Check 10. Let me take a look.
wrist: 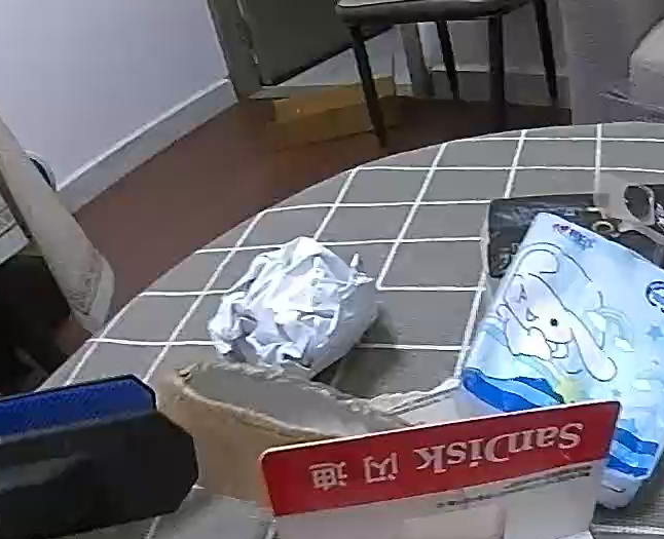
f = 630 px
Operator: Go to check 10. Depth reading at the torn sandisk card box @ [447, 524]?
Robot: 11.9 centimetres
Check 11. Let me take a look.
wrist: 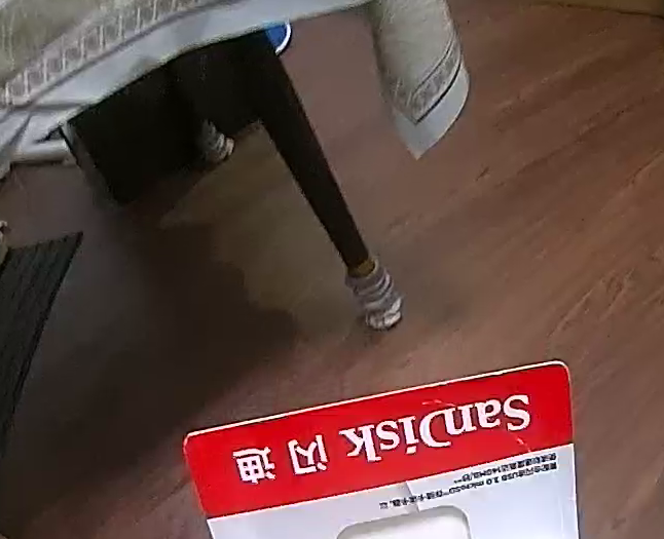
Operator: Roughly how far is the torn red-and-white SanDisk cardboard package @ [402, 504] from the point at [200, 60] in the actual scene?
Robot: 104.3 centimetres
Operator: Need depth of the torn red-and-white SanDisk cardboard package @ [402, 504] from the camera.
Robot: 11.6 centimetres
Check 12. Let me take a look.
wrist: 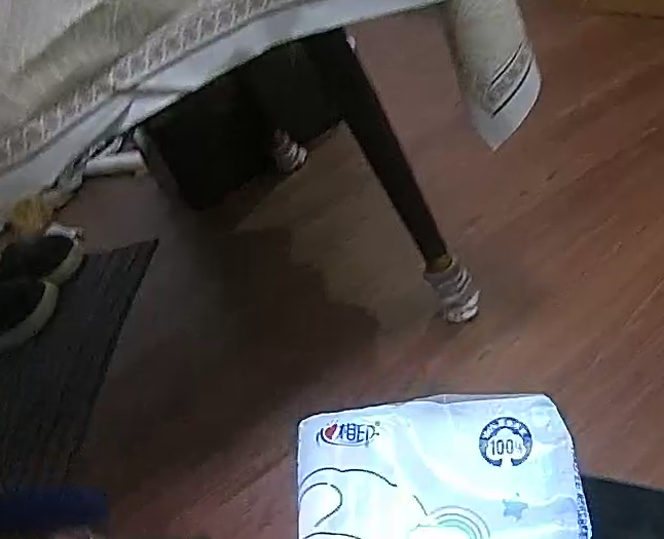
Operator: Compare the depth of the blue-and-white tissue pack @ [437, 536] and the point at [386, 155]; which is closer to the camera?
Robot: the blue-and-white tissue pack @ [437, 536]
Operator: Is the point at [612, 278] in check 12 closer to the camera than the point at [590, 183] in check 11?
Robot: yes
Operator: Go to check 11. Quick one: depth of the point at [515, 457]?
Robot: 11.5 centimetres
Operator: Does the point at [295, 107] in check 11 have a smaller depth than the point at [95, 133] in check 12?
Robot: no
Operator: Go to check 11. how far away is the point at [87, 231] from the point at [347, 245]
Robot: 61.4 centimetres
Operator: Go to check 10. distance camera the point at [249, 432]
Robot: 12.7 centimetres
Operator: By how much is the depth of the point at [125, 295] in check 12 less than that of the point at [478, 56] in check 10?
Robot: 65.5 centimetres
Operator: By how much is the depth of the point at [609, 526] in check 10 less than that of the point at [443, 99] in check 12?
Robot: 113.1 centimetres
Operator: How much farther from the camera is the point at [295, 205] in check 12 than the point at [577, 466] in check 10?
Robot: 99.2 centimetres
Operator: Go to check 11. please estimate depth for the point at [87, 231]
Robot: 110.8 centimetres
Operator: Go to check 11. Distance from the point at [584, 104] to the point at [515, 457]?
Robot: 111.8 centimetres
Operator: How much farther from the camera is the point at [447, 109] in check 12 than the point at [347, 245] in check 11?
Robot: 51.6 centimetres
